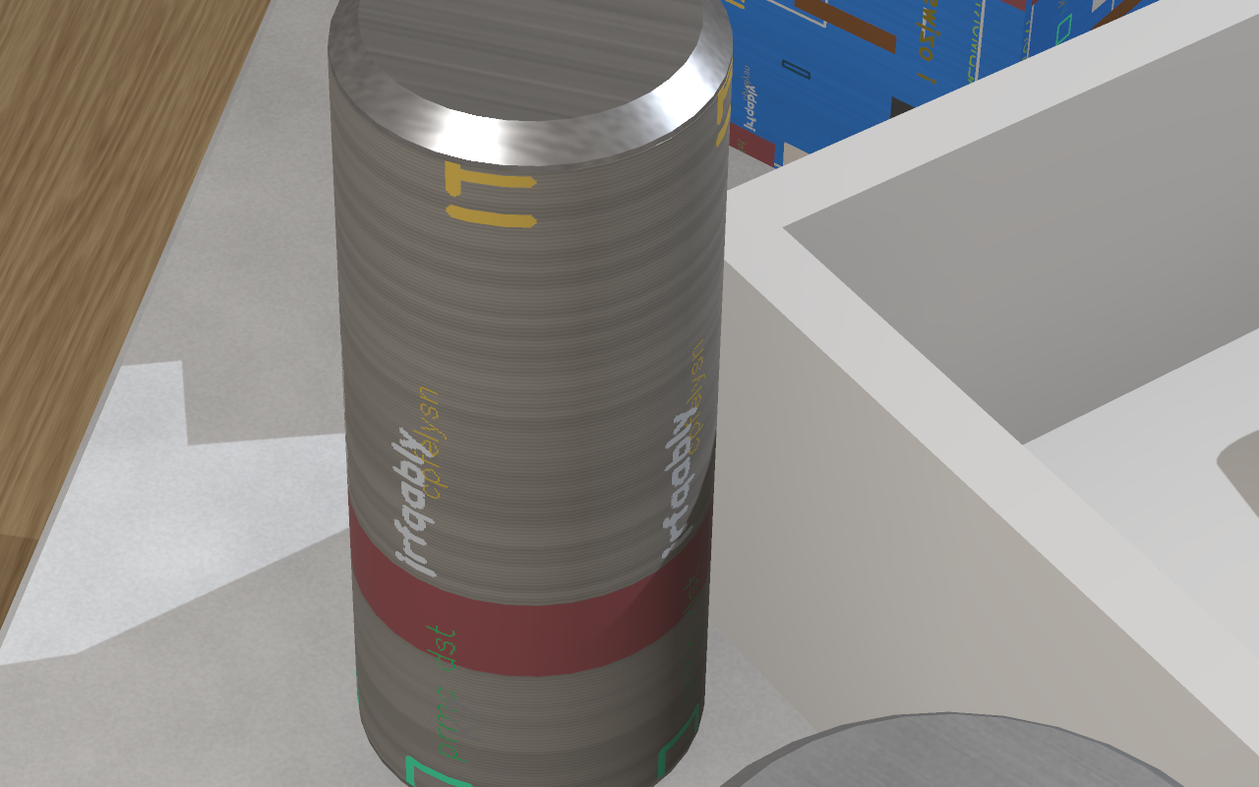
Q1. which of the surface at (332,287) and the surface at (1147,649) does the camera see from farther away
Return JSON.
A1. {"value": "surface at (332,287)"}

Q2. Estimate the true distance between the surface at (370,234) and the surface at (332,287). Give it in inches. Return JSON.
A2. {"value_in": 6.3}

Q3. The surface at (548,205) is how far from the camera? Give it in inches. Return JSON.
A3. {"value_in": 19.4}

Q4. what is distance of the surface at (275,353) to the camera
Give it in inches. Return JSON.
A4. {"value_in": 25.7}

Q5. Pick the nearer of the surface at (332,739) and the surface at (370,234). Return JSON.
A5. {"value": "surface at (370,234)"}

